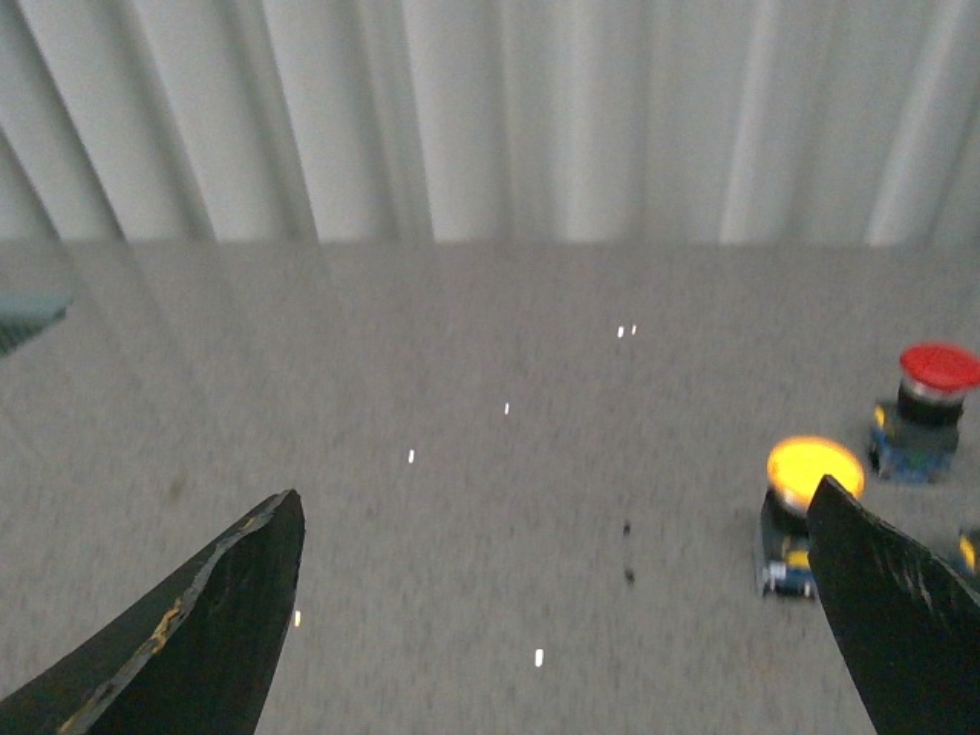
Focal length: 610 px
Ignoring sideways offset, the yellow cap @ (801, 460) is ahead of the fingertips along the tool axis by 12.9 cm.
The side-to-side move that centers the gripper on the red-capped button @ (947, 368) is 22.0 cm right.
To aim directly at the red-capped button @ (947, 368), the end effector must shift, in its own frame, down.
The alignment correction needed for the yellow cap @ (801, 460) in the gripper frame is 12.4 cm right and 9.1 cm down.
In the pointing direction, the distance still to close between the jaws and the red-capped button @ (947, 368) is 18.6 cm.
